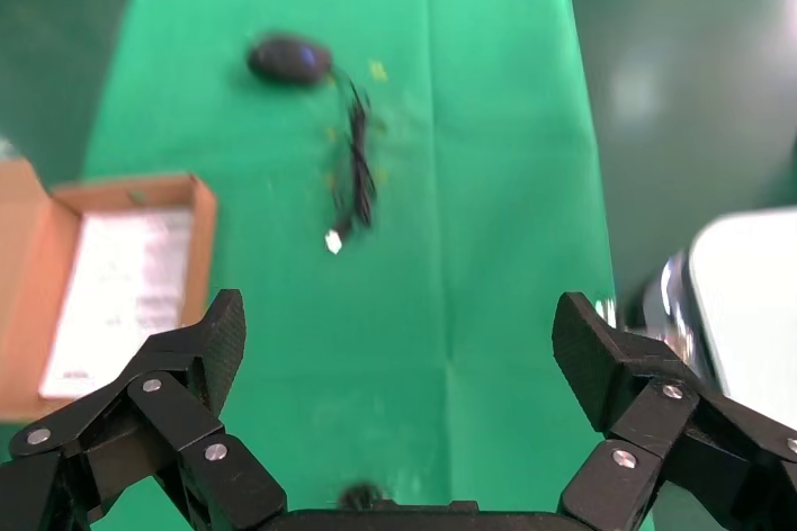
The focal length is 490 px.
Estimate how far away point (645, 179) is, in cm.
45.1
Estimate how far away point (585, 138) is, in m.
0.472
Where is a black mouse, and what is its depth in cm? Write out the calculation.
Position in the image: (289, 59)
Edge pixels: (251, 54), (331, 64)
Apparent span = sqrt((331 - 251)**2 + (64 - 54)**2) = 81 px
True span ~ 9.4 cm
Depth = focal length * true span / apparent span = 490 * 9.4 / 81 = 56.9 cm
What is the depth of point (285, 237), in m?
0.491
